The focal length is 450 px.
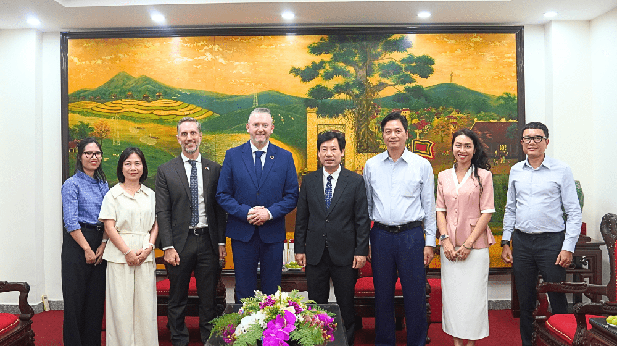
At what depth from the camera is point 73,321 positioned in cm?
357

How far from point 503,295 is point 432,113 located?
230 cm

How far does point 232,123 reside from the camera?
17.2ft

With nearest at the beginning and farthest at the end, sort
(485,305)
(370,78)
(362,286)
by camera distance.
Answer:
(485,305), (362,286), (370,78)

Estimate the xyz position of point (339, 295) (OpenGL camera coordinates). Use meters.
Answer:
(0.25, -0.98, -3.59)

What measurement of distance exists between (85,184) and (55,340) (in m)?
1.74

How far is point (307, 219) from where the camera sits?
3.66 meters

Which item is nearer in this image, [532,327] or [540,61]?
[532,327]

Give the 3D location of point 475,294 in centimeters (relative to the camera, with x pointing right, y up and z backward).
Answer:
(126, -92, -337)

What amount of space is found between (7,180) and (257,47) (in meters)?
3.32

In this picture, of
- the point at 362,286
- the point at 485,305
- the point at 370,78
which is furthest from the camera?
the point at 370,78

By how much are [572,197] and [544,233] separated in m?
0.37

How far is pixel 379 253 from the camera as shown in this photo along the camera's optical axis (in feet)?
11.7

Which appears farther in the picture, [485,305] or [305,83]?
[305,83]

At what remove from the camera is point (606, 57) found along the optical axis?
15.8ft

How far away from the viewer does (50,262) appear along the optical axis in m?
5.35

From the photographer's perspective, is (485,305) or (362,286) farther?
(362,286)

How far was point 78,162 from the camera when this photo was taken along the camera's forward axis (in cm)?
371

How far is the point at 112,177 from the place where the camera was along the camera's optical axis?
17.7ft

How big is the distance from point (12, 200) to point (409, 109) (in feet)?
15.7

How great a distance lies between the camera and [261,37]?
5.25 m

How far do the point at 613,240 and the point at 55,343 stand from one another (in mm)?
5047

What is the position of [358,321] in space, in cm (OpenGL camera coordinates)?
(50, -149, -446)
